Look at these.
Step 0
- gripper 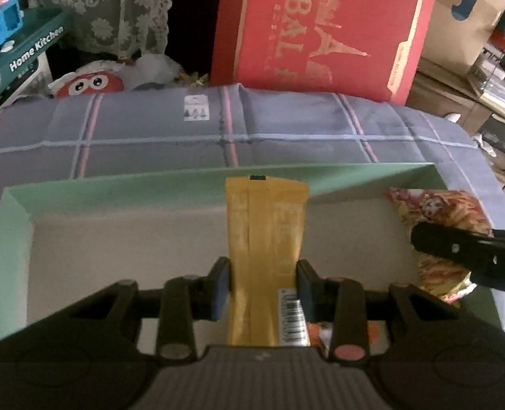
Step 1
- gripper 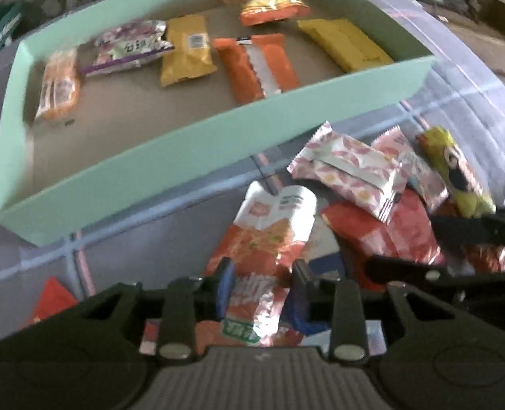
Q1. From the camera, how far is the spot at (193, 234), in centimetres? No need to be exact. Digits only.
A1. 20

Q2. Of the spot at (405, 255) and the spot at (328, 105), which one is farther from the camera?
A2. spot at (328, 105)

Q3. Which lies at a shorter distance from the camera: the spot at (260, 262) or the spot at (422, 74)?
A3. spot at (260, 262)

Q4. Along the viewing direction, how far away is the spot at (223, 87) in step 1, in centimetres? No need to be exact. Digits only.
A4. 25

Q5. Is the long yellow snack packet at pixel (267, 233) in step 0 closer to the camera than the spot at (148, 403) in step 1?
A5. No.

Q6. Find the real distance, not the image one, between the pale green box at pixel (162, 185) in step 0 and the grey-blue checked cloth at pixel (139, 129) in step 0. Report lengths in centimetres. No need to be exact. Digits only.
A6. 12

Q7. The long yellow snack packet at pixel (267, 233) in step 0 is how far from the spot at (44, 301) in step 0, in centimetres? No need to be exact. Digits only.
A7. 18

